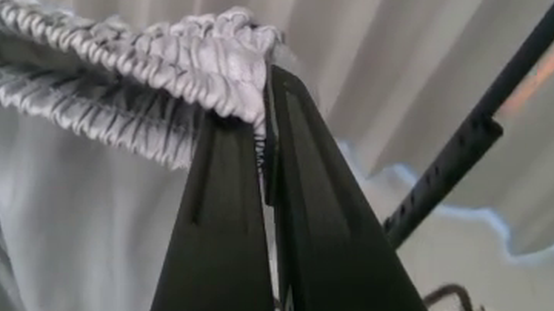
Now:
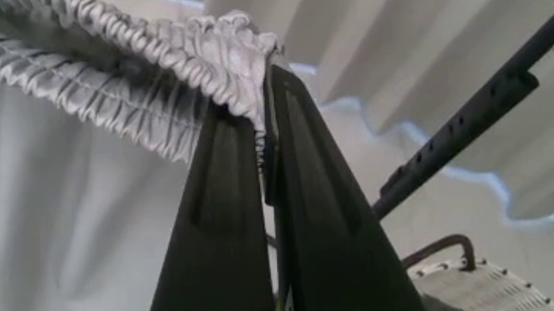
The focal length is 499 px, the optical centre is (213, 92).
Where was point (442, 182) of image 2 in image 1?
[438, 222]
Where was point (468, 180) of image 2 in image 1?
[465, 218]
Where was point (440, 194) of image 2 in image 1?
[439, 234]
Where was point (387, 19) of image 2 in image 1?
[363, 65]
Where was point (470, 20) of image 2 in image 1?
[443, 61]
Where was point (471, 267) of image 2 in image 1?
out of view
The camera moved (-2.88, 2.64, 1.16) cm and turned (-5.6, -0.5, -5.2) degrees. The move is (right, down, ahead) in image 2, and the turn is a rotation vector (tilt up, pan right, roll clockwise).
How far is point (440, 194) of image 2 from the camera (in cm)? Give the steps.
In image 1: (439, 234)
Lens distortion: small
Corrected for the turn = (439, 234) rotated by (5.6, 0.5, 5.2) degrees = (427, 203)
Shift in x = 427 - 440 = -13 px
Pixels from centre = 427 - 213 = 214 px
Depth = (focal length * move right - pixels from centre * move ahead) / shift = (499 * (-2.88) - 214 * 1.16) / (-13) = (-1437.12 - 248.24) / (-13) = -1685.36 / (-13) = 129.6 cm
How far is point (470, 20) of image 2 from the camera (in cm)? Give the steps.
In image 1: (443, 61)
Lens distortion: small
Corrected for the turn = (443, 61) rotated by (5.6, 0.5, 5.2) degrees = (454, 33)
Shift in x = 454 - 470 = -16 px
Pixels from centre = 454 - 213 = 241 px
Depth = (focal length * move right - pixels from centre * move ahead) / shift = (499 * (-2.88) - 241 * 1.16) / (-16) = (-1437.12 - 279.56) / (-16) = -1716.68 / (-16) = 107.3 cm
